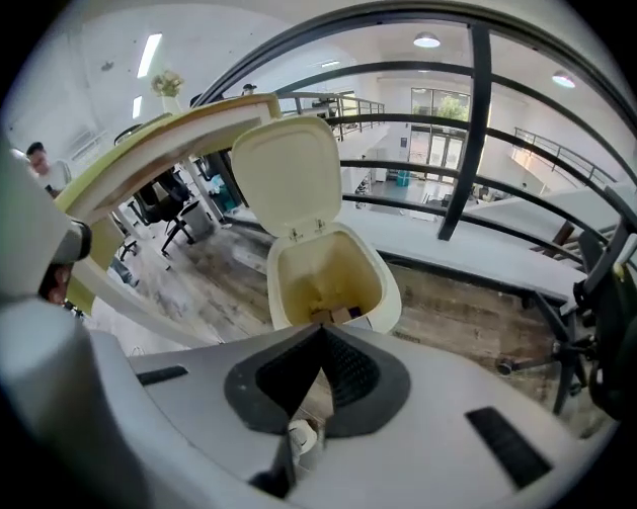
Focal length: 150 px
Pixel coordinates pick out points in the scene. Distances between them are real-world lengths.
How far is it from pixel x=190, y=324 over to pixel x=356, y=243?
39 inches
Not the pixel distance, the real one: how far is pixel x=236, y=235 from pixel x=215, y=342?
32 inches
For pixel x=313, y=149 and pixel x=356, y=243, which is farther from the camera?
pixel x=356, y=243
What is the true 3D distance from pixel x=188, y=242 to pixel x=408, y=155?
300 inches
